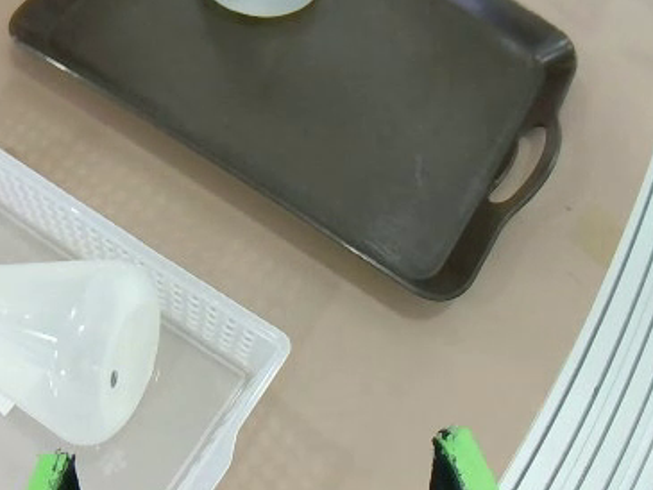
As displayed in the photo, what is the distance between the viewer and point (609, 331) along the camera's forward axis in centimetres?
61.5

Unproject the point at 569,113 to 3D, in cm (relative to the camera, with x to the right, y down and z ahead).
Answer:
(21.0, -11.2, 52.4)

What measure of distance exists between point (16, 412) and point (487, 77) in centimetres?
43.3

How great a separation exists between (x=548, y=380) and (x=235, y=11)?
36.6 cm

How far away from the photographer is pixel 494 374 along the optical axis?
0.428m

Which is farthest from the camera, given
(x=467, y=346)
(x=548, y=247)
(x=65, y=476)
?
(x=548, y=247)

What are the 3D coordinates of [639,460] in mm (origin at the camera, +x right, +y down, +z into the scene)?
(318, 206, 572)

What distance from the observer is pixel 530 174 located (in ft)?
1.570

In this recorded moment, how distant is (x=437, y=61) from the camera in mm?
511

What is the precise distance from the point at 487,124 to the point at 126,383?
33.5cm

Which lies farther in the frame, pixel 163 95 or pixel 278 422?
pixel 163 95

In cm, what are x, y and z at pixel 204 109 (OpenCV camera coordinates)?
(-8.6, -9.9, 45.8)

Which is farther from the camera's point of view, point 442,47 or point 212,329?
point 442,47

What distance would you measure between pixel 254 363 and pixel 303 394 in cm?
4.6

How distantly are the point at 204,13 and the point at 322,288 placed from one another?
24.2cm

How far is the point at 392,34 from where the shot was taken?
514 mm

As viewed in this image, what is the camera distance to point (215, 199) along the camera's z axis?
0.438 m

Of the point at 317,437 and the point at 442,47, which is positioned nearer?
the point at 317,437

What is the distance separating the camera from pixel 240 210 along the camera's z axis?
43.8 centimetres

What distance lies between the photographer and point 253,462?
1.246ft

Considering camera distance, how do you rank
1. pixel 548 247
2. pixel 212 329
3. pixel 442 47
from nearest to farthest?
1. pixel 212 329
2. pixel 548 247
3. pixel 442 47

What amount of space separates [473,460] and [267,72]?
40.2 centimetres

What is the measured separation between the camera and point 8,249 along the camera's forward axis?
39.7cm
